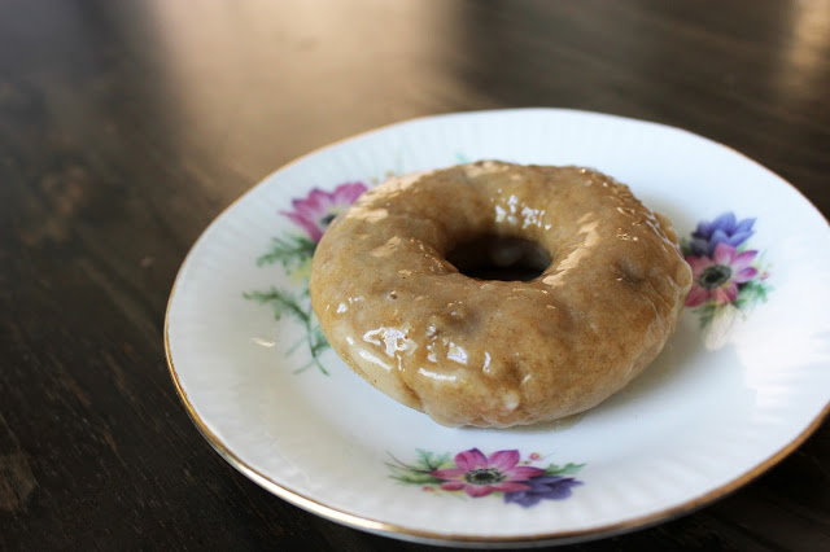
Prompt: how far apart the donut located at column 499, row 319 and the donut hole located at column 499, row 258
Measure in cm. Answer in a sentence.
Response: Going straight from the donut located at column 499, row 319 to the donut hole located at column 499, row 258 covers 5.3 cm.

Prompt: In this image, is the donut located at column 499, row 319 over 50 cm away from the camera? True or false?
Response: false

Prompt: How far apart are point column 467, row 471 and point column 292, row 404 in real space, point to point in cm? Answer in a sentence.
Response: The 3D distance between point column 467, row 471 and point column 292, row 404 comes to 4.4 cm.

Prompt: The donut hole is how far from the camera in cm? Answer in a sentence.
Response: From where the picture was taken, the donut hole is about 28.1 cm away.

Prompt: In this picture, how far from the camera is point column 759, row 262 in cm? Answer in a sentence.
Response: Looking through the camera, point column 759, row 262 is about 26.2 cm away.

